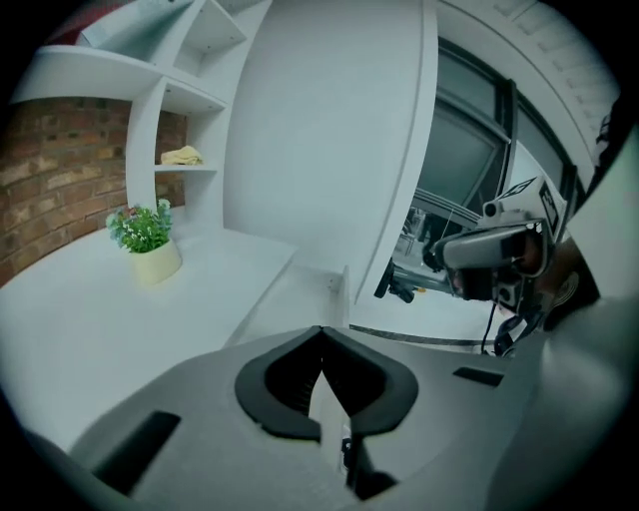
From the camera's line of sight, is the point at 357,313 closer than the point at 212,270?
No

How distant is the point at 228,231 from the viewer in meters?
0.582

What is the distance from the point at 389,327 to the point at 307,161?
1254 mm

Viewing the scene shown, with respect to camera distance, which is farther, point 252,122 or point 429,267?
point 429,267

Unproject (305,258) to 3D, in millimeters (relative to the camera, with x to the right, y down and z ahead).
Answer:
(-82, 37, 923)

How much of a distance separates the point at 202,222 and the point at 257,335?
54.6 cm

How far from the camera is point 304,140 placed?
0.657 m

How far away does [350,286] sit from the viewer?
0.954 meters

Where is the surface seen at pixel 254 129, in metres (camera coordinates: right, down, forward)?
(-0.356, -0.689, 0.662)

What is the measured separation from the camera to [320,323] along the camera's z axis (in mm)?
425

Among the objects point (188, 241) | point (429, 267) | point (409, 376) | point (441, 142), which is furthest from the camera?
point (429, 267)

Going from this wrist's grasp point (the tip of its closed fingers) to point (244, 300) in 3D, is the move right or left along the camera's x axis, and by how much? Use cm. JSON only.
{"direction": "left", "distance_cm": 16.4}

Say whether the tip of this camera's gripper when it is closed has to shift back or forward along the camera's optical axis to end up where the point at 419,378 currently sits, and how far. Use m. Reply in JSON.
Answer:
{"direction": "back", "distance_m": 0.069}

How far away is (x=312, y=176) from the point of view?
0.727 meters

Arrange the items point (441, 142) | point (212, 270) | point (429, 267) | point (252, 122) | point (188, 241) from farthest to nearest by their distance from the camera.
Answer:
point (429, 267) > point (441, 142) > point (252, 122) > point (188, 241) > point (212, 270)

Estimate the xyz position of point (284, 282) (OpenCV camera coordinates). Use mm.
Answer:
(-132, 116, 566)

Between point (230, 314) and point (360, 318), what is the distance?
1.000 metres

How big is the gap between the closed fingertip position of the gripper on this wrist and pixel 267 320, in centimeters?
35.5

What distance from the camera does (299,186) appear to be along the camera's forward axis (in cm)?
75.7

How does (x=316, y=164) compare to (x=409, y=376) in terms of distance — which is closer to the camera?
(x=409, y=376)

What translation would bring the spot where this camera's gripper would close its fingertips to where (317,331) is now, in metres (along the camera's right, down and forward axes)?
(-0.009, 0.002, -0.010)

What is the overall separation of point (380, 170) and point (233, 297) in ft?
2.626

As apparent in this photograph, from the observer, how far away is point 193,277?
0.993 feet

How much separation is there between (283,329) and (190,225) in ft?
1.955

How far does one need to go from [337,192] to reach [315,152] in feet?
0.771

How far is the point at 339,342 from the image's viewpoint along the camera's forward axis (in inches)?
3.18

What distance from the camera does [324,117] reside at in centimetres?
59.5
